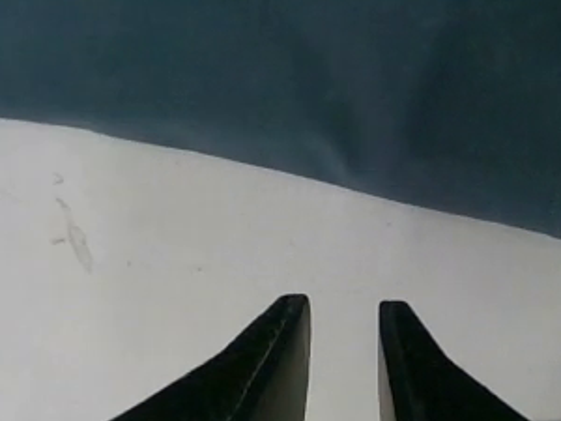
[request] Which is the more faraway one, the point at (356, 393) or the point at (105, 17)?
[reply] the point at (356, 393)
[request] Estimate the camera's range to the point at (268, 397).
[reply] 0.103m
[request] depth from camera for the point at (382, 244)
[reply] 0.230m
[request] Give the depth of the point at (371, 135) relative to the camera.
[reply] 0.210m
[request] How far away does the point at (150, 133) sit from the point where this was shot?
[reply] 0.233m
